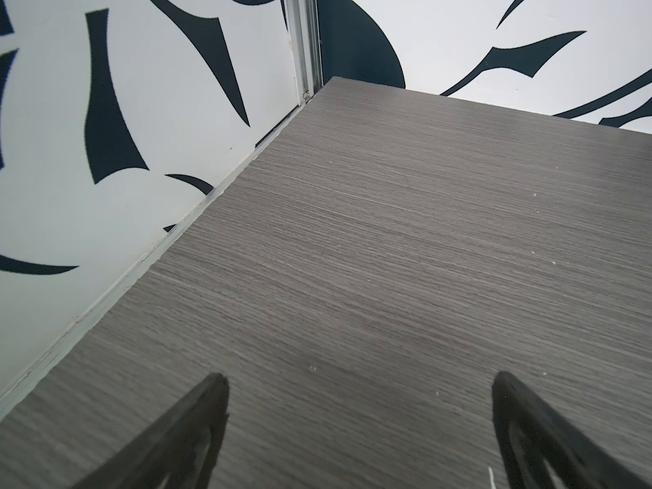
- i need the depth for pixel 379,341
(1) 25.7 inches
(2) 6.7 inches
(3) 10.5 inches
(4) 16.4 inches
- 2
- So how far is pixel 355,42 from pixel 379,341?
(1) 9.2 inches
(2) 5.2 inches
(3) 16.4 inches
- 3
- Camera distance of pixel 355,42?
(1) 9.4 inches
(2) 15.9 inches
- 2
